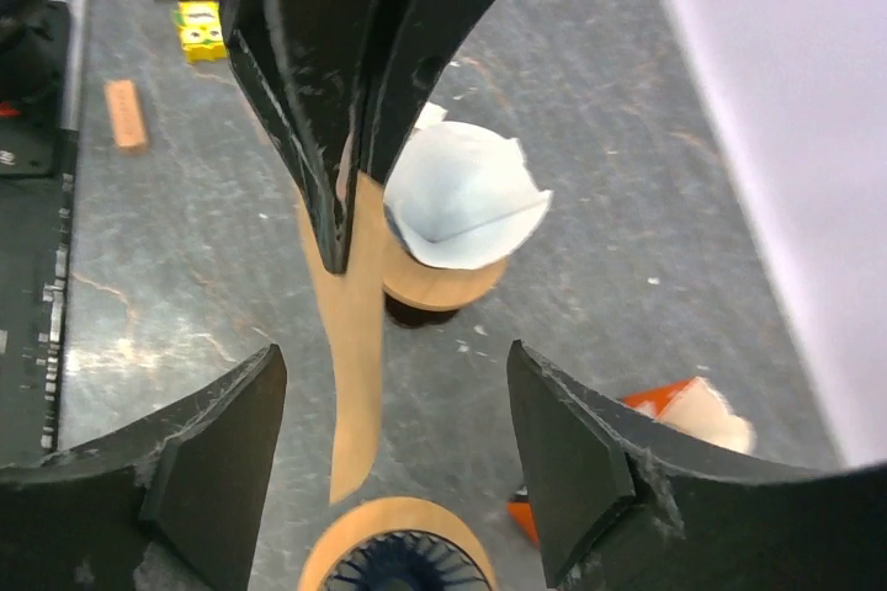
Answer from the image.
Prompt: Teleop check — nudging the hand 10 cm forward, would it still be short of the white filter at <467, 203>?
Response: yep

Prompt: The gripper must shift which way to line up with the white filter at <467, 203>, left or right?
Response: The white filter at <467, 203>? right.

